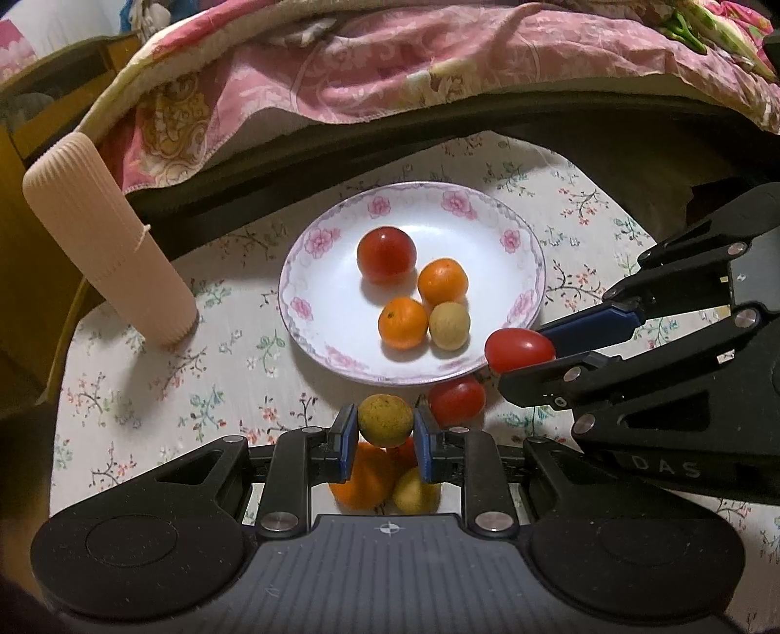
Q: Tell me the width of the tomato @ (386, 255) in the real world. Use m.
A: 0.042
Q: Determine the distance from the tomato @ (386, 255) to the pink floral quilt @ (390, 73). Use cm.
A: 16.5
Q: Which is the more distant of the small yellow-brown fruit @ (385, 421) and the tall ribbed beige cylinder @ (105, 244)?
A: tall ribbed beige cylinder
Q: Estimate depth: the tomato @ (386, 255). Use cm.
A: 24.1
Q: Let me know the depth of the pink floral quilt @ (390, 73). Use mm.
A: 251
